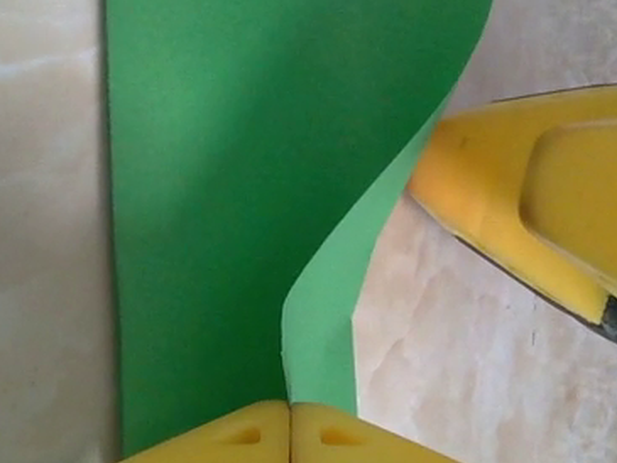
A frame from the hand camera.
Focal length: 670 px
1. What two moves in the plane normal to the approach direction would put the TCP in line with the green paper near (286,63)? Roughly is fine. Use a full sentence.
Getting the TCP in line with the green paper near (286,63) takes 1 mm to the left and 40 mm up.
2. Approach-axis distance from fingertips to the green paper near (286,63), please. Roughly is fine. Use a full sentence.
The remaining forward travel before the fingers are even with the green paper near (286,63) is 52 mm.
